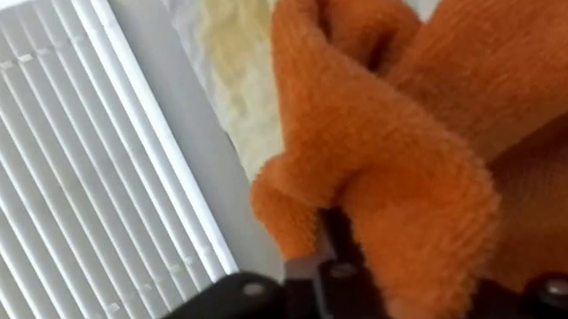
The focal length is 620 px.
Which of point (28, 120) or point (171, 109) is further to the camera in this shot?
point (171, 109)

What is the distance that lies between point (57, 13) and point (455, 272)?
1.427 m

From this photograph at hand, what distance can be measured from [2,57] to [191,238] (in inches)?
23.40

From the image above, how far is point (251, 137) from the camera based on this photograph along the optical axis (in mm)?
1098

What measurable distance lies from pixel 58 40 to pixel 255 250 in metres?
0.674

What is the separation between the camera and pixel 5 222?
129.0cm

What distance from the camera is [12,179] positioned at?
1300 millimetres

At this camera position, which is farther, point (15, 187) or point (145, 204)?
point (145, 204)

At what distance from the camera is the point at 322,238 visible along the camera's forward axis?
0.146m

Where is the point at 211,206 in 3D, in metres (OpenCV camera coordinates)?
(-0.180, 0.115, 1.511)

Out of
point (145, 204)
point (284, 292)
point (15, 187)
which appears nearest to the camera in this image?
point (284, 292)

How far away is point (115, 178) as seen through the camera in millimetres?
1415

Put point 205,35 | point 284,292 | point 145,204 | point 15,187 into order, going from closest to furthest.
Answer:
1. point 284,292
2. point 205,35
3. point 15,187
4. point 145,204

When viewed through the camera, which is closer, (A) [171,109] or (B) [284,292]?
(B) [284,292]

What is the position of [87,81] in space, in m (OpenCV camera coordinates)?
(-0.454, -0.180, 1.405)

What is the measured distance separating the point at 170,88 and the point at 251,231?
0.399m

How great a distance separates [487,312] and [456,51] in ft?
0.196

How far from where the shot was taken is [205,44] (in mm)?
1060

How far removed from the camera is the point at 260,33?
0.948 metres

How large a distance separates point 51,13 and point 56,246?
0.524 meters

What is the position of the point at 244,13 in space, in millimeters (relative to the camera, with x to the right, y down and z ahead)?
(-62, -224, 955)

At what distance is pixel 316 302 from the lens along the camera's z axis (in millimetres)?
121

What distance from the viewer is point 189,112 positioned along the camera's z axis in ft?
4.868
